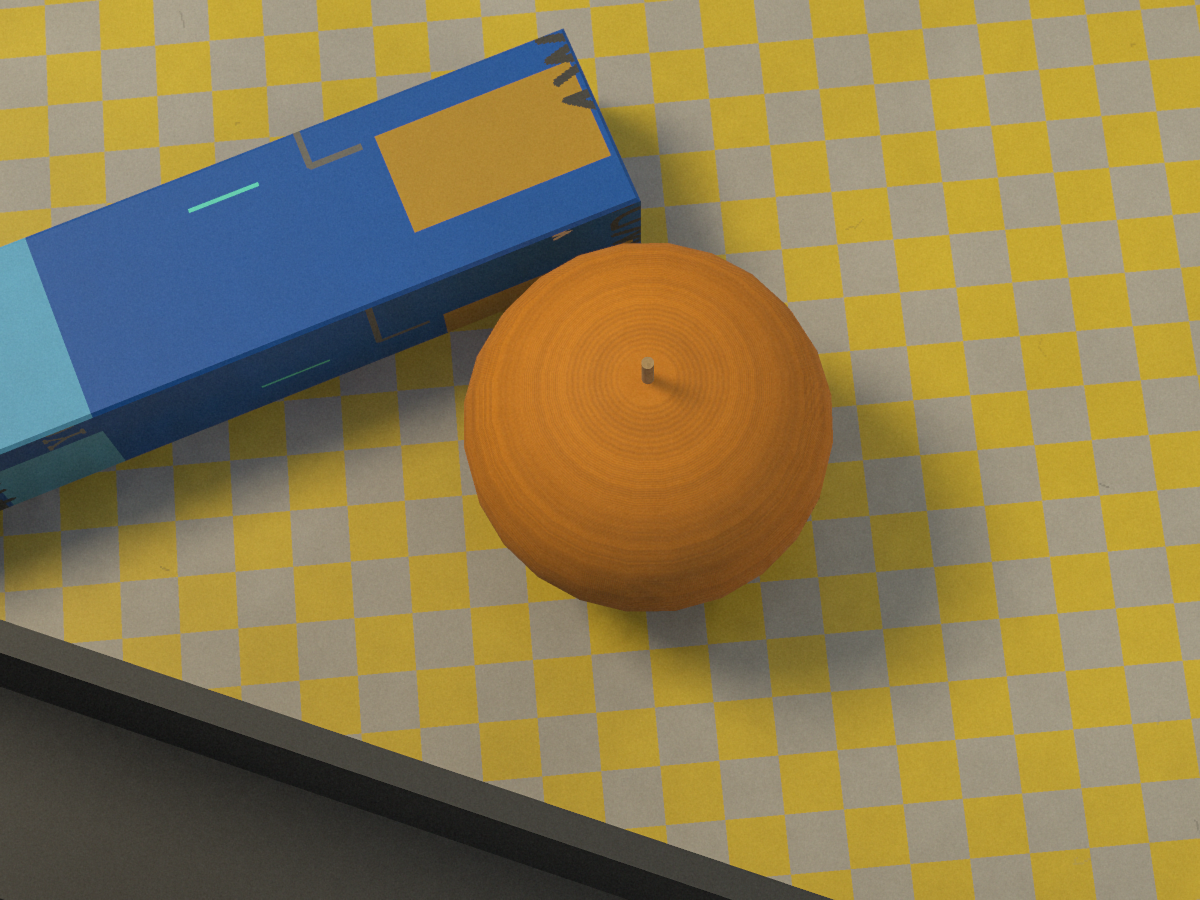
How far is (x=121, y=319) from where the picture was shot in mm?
545

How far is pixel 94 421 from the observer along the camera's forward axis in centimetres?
54.3

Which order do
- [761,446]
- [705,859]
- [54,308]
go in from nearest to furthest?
[705,859], [761,446], [54,308]

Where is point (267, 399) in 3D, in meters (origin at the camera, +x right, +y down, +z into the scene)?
(-0.075, -0.011, 0.574)

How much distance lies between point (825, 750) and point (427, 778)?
0.364ft

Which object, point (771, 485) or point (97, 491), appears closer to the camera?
point (771, 485)

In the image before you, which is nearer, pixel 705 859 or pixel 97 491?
pixel 705 859

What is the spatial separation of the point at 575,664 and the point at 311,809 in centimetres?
6.5

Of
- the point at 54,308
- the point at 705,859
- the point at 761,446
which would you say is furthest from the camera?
the point at 54,308

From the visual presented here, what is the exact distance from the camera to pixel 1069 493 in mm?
569

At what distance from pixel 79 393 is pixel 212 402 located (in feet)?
0.11

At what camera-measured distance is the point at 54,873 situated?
1.797ft

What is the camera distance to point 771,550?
0.52 meters

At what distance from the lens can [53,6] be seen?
1.985 ft

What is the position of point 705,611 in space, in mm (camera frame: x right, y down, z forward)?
(23, 36, 563)

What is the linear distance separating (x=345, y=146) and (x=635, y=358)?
94mm

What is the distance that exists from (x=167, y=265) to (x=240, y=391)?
0.109ft

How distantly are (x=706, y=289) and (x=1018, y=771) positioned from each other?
12.9cm

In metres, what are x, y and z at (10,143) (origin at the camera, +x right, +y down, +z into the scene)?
(-0.138, -0.072, 0.596)

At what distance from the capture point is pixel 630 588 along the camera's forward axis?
517 millimetres

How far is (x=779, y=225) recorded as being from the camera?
0.59 m

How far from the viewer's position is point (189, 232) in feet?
1.80
